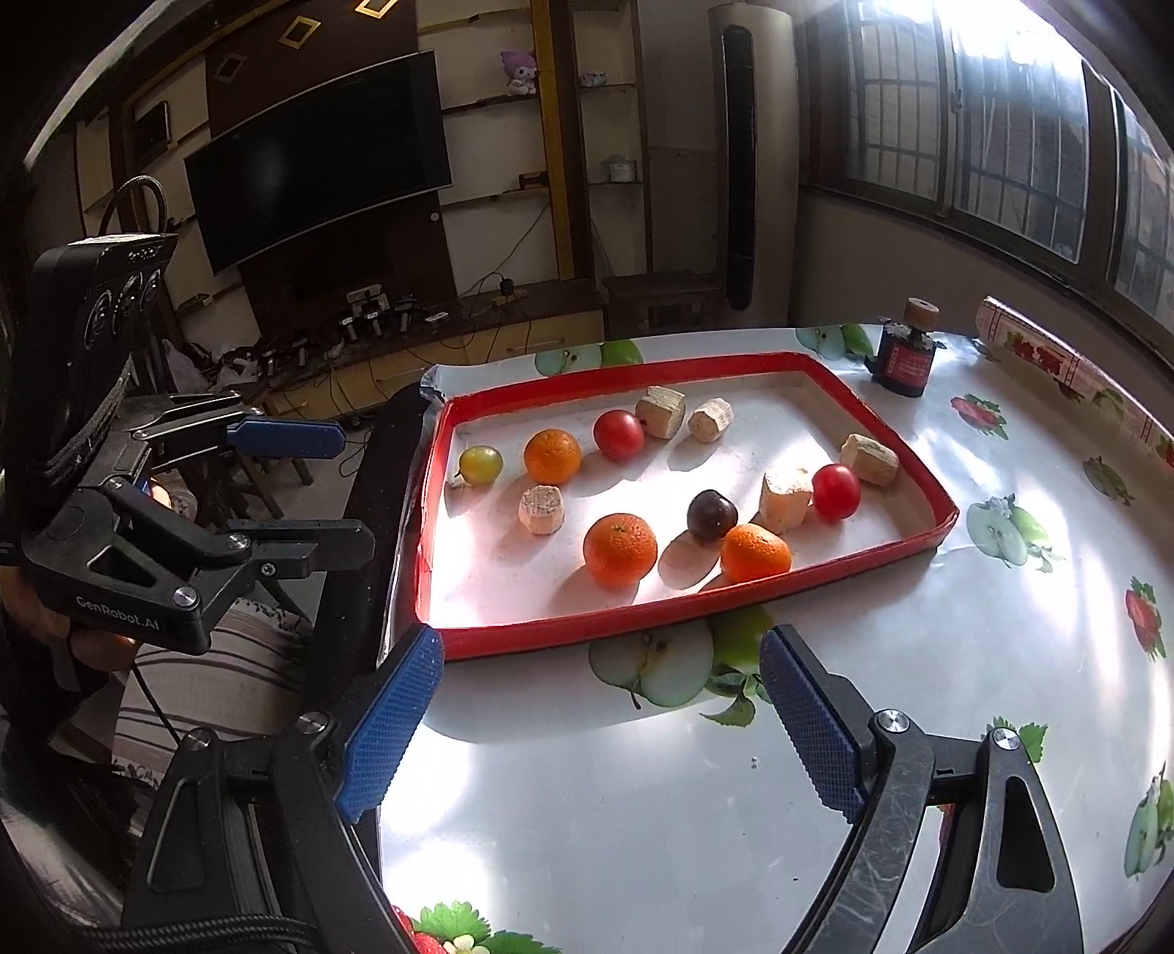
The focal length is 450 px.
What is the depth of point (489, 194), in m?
1.640
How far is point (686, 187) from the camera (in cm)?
163.1
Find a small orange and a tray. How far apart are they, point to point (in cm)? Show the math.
Small orange: at (552, 459), depth ≈ 26.5 cm
Tray: at (495, 588), depth ≈ 22.9 cm
Difference across the image ≈ 7.5 cm
Depth difference = 26.5 − 22.9 = 3.6 cm
Distance = √(difference across the image² + depth difference²) = √(7.5² + 3.6²) = 8.3 cm
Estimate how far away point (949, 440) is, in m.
0.300
